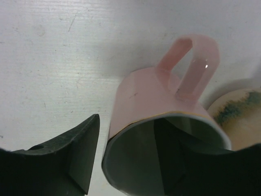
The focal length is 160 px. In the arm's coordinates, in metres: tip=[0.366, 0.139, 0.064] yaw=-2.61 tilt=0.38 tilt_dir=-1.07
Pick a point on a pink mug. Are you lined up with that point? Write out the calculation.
Pink mug: pixel (159, 98)
Spot straight below the gripper: (126, 90)
Error right in the picture ~ 0.020 m
Error up in the picture ~ 0.042 m (measured in the arm's xy plane; from this camera angle, the point appears below the landing spot)
Picture right, in the arm's axes = (cos(yaw), sin(yaw)) = (cos(-2.61), sin(-2.61)) = (-0.862, -0.507)
Picture up, in the arm's axes = (-sin(yaw), cos(yaw)) = (0.507, -0.862)
Move = error right * picture right + error up * picture up = 0.020 * (-0.862, -0.507) + 0.042 * (0.507, -0.862) = (0.004, -0.046) m
New position = tip + move = (0.366, 0.139) + (0.004, -0.046) = (0.370, 0.093) m
Length of the move = sqrt(0.004**2 + (-0.046)**2) = 0.046 m
Lined up (within 0.02 m)? 0.046 >= 0.02, so no
